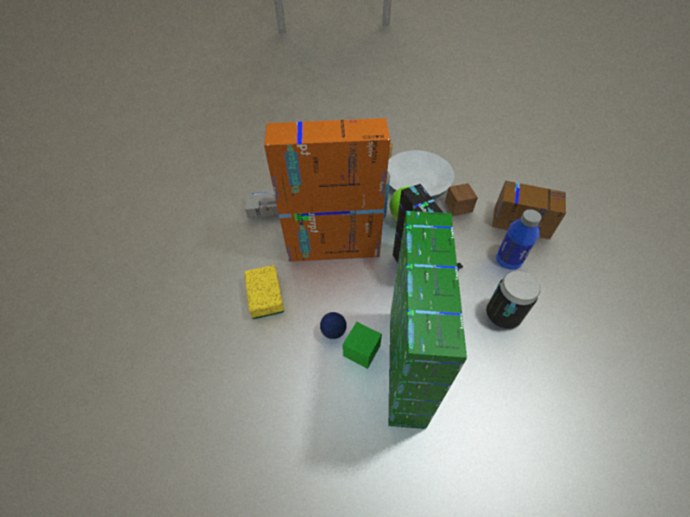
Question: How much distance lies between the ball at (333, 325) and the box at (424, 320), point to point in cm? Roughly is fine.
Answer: 27 centimetres

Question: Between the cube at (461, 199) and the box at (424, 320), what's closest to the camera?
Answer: The box

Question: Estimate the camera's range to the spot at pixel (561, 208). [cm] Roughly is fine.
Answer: 76 centimetres

